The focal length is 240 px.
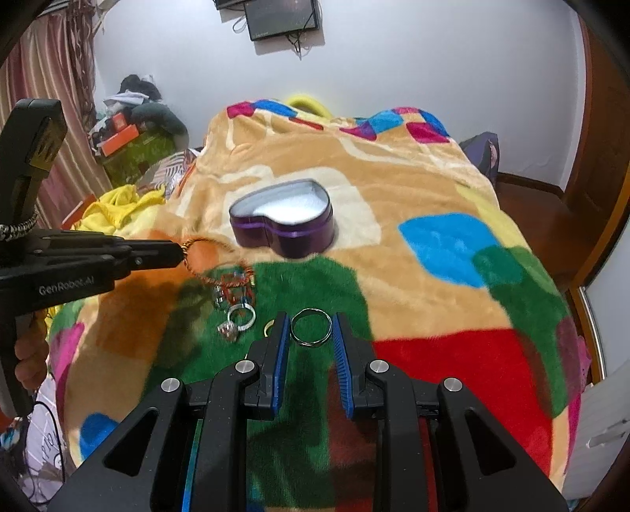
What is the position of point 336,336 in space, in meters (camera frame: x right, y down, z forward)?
(0.013, 0.033, 0.103)

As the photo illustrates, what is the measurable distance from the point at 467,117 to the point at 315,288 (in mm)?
1606

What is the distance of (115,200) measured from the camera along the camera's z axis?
56.1 centimetres

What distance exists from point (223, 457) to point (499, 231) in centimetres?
28.7

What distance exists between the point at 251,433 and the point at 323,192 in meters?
0.206

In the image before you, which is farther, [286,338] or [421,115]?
[421,115]

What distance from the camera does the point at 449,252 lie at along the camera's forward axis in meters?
0.184

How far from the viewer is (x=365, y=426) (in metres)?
0.103

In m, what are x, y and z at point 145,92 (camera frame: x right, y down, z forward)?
(-1.162, -1.208, 1.142)

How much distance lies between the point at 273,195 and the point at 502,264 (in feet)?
0.803

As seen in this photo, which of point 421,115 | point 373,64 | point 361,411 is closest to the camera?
point 361,411

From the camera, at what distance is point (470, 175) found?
0.426 m

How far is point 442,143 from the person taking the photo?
0.530m

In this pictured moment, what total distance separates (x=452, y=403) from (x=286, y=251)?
169 millimetres

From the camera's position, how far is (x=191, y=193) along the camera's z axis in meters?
0.322

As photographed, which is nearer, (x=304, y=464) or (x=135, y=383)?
(x=304, y=464)

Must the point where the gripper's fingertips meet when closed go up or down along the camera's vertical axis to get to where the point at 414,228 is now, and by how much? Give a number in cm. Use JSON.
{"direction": "up", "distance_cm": 6.7}

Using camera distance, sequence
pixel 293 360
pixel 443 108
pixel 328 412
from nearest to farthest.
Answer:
pixel 328 412 → pixel 293 360 → pixel 443 108

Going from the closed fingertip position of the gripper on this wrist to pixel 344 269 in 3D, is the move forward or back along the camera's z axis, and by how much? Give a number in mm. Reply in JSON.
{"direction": "forward", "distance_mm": 45}

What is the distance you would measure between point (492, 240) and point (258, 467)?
10.36 inches

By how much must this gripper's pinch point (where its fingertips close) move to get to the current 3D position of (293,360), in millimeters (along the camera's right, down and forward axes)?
(-9, 24, 9)

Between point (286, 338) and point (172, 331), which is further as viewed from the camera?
point (172, 331)

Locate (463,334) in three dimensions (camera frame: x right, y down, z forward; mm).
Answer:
(96, 45, 121)

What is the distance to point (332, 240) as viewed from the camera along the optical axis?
8.55 inches

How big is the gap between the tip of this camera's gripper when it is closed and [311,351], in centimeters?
2.2

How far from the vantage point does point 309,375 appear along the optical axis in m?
0.130

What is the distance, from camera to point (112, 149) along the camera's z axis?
3.553ft
